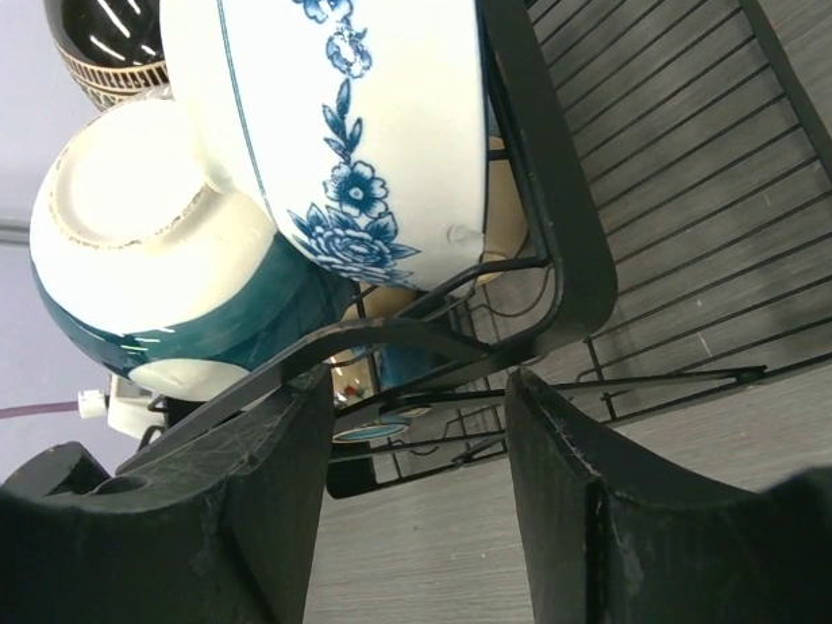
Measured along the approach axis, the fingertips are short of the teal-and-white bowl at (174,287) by 0.03 m.
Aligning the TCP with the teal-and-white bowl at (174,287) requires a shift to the left.
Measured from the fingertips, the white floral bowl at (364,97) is 0.07 m away.
